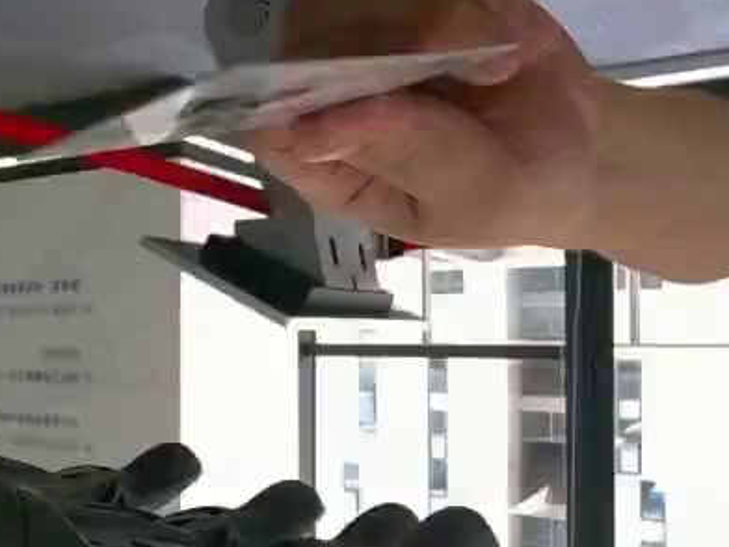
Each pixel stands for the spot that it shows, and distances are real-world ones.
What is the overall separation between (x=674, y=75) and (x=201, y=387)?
2144 millimetres

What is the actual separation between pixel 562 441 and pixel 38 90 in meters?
2.68

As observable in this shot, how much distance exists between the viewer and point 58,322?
10.844ft

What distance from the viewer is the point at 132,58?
292.3 centimetres

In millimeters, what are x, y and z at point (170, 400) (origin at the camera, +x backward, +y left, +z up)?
(-3020, 751, -491)

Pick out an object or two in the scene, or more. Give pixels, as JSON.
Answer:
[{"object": "card", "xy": [317, 86]}]

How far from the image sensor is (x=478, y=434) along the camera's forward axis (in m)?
3.75

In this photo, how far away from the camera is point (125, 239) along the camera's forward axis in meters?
3.22

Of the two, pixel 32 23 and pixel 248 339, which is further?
pixel 248 339

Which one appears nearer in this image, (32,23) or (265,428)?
(32,23)

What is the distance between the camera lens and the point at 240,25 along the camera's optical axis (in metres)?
1.36

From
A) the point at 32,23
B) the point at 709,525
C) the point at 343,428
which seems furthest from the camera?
the point at 343,428

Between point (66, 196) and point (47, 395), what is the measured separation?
0.86m

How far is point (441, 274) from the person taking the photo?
3.91 meters

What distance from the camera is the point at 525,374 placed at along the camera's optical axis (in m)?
3.68

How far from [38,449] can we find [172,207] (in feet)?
3.90

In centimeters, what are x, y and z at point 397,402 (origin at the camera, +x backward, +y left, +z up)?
(-392.4, -14.8, -63.2)

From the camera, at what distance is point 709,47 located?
10.082 feet
